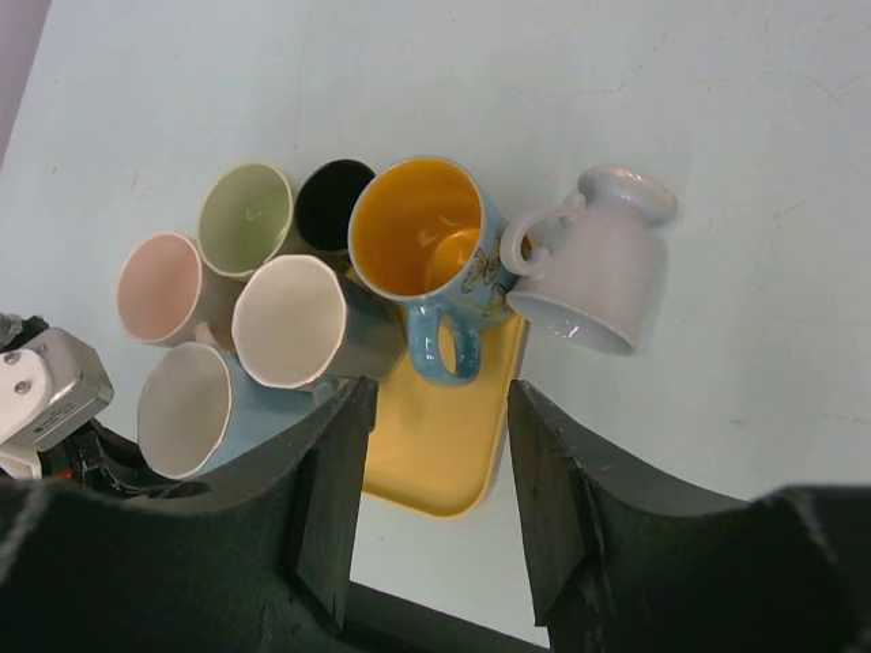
What side-to-side motion aligns the claw with the light blue mug located at (x=204, y=414)?
(a) right 15.6 centimeters (b) left 15.6 centimeters
-> (b)
Quick one: is the green mug located at (x=247, y=230) leftward of the tool tip?
(a) Yes (b) No
-> (a)
Which way, and how far, should the hand shift sideways to be centered on the handle located at (x=425, y=319)?
-> left 0.8 centimeters
Given the gripper's current pointing direction, how far ahead of the fingertips is the light blue mug located at (x=204, y=414)?
(a) 5.0 centimeters (b) 1.3 centimeters (c) 2.5 centimeters (d) 9.7 centimeters
-> (d)
how far forward along the gripper's axis is the handle located at (x=425, y=319) relative to the finger tips
(a) 10.9 centimeters (b) 5.9 centimeters
-> (a)
